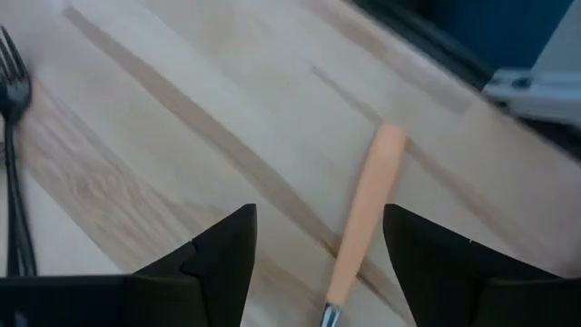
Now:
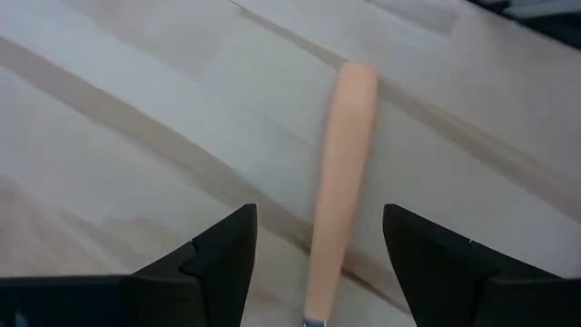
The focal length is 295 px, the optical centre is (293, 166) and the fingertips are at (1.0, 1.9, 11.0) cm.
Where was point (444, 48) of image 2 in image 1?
[456, 125]
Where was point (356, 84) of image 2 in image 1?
[389, 141]
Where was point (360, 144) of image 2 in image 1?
[387, 184]
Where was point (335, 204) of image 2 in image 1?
[361, 224]
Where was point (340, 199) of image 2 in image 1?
[366, 221]
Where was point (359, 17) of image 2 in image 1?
[397, 89]
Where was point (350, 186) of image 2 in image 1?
[375, 213]
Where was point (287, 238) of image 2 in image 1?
[320, 243]
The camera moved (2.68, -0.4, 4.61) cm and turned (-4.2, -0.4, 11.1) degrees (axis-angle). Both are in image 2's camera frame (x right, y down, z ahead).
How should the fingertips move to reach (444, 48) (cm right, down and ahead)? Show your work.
Match in image 1: (456, 125)
Lens distortion: small
Corrected for the turn = (456, 125) rotated by (4.2, 0.4, -11.1) degrees = (448, 71)
Parallax in y = 71 − 48 = 23 px
Pixels from centre = 71 − 166 = -95 px
Depth = (focal length × move down − pixels from centre × move ahead) ÷ parallax = (295 × (-0.4) − (-95) × 4.61) ÷ 23 = (-118 − (-437.95)) ÷ 23 = 319.95 ÷ 23 = 13.9 cm
Right of the camera = (x − centre x) × depth ÷ focal length = (444 − 293) × 13.9 ÷ 295 = 7.1 cm
Down from the camera = (y − centre y) × depth ÷ focal length = (48 − 166) × 13.9 ÷ 295 = -5.6 cm
Offset = (right, down, depth) − fingertips = (7.1, -5.6, 13.9) − (1.0, 1.9, 11.0) = (6.1, -7.5, 2.9) cm
If I closed now, would that point be between the fingertips? no
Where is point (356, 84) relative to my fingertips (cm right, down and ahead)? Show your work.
Match in image 1: (389, 141)
Lens distortion: small
Corrected for the turn = (389, 141) rotated by (4.2, 0.4, -11.1) degrees = (384, 101)
Parallax in x = 384 − 356 = 28 px
Pixels from centre = 384 − 293 = 91 px
Depth = (focal length × move right − pixels from centre × move ahead) ÷ parallax = (295 × 2.68 − 91 × 4.61) ÷ 28 = (790.6 − 419.51) ÷ 28 = 371.09 ÷ 28 = 13.3 cm
Right of the camera = (x − centre x) × depth ÷ focal length = (356 − 293) × 13.3 ÷ 295 = 2.8 cm
Down from the camera = (y − centre y) × depth ÷ focal length = (84 − 166) × 13.3 ÷ 295 = -3.7 cm
Offset = (right, down, depth) − fingertips = (2.8, -3.7, 13.3) − (1.0, 1.9, 11.0) = (1.8, -5.6, 2.3) cm
If I closed now, would that point be between the fingertips? no
